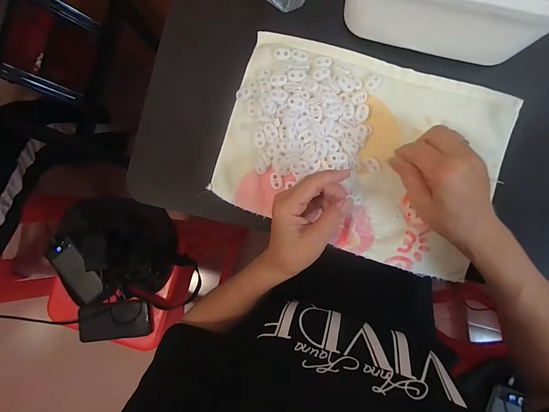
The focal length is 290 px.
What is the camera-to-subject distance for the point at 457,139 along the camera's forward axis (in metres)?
0.305

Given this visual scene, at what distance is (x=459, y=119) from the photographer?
0.363 m

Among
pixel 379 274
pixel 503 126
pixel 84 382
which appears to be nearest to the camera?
pixel 503 126

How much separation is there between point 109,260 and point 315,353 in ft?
1.763

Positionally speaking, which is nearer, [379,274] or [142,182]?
[142,182]

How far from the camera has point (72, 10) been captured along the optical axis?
63.3 centimetres

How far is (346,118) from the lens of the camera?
14.38 inches

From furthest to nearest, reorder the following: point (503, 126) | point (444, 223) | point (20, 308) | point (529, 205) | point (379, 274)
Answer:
point (20, 308) > point (379, 274) > point (529, 205) > point (503, 126) > point (444, 223)

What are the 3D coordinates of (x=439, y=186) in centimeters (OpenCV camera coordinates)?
(16.2, -1.9, 28.9)

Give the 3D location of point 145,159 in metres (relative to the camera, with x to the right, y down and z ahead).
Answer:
(-0.176, -0.063, 0.401)

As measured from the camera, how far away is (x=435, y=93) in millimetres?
366

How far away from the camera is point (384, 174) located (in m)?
0.365

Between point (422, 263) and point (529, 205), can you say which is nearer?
point (422, 263)

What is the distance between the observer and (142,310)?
2.207 ft

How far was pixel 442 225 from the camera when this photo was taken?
11.76 inches

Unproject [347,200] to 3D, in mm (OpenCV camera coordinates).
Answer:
(81, -6, 325)

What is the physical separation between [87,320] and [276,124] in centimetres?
63.8

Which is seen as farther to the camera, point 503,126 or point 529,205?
point 529,205

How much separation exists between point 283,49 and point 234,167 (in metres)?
0.166

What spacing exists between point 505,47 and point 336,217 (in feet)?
0.945

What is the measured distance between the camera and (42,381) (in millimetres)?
1128

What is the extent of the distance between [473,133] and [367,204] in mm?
154

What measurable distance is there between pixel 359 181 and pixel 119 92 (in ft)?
2.418
